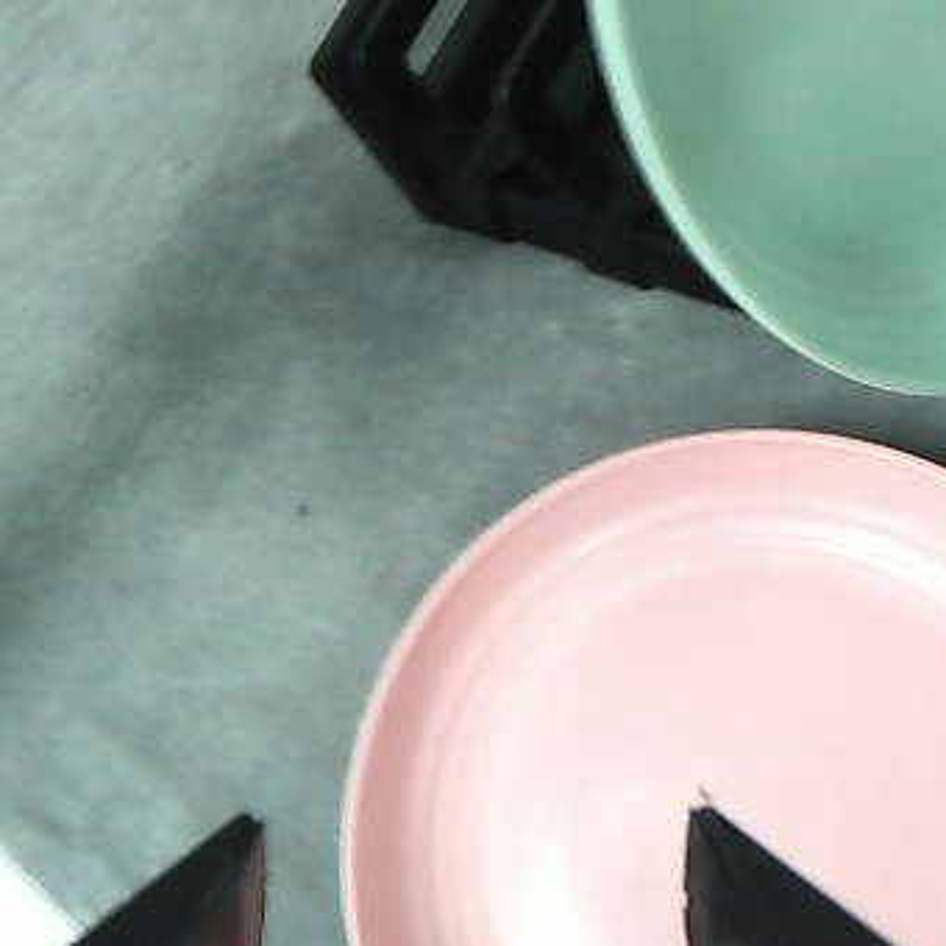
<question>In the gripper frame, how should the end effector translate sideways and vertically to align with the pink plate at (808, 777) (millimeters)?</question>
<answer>right 85 mm, down 95 mm</answer>
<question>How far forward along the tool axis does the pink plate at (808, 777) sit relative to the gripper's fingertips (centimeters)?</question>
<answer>16.9 cm</answer>
